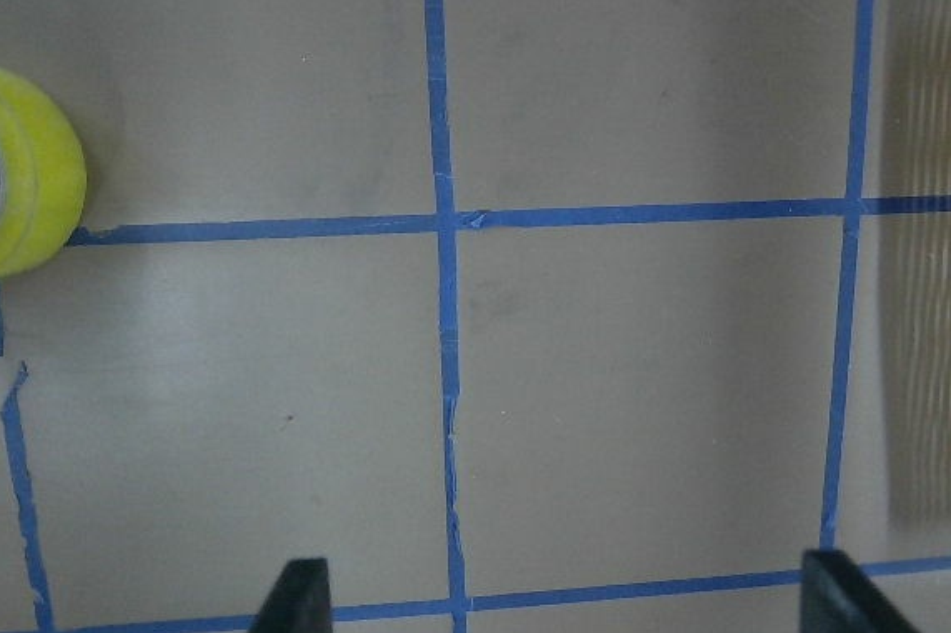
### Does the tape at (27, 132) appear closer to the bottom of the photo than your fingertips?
No.

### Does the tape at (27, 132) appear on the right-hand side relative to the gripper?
No.

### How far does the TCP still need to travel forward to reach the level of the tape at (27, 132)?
8.7 in from the fingertips.

